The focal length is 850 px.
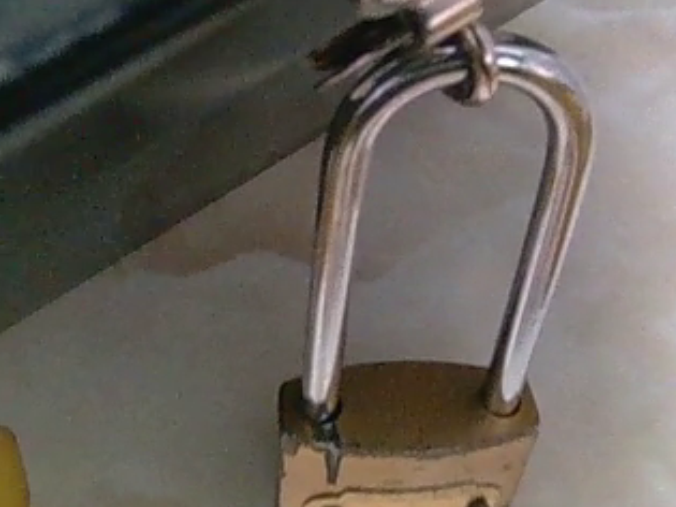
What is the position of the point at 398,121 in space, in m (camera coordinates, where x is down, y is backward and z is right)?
(-0.019, -0.123, 0.009)

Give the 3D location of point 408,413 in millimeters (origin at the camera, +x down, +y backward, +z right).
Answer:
(19, -101, 8)

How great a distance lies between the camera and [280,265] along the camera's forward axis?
12.0 centimetres

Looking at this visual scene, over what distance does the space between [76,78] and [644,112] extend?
0.334 ft

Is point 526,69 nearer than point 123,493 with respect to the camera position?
Yes

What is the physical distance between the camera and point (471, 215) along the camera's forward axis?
0.124 metres

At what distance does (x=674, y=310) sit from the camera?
0.127 metres

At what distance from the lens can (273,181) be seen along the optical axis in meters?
0.121

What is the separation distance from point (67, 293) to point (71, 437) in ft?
0.062

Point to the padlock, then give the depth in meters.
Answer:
(406, 465), 0.098 meters

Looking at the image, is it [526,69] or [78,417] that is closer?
[526,69]

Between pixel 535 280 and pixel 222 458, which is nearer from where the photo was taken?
pixel 535 280

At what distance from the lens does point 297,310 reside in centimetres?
12.0

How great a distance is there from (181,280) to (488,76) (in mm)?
58

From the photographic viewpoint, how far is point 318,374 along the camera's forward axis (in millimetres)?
95

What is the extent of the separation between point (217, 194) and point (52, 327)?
2.8cm

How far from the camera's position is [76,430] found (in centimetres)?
11.6

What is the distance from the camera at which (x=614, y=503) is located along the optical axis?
0.124 meters
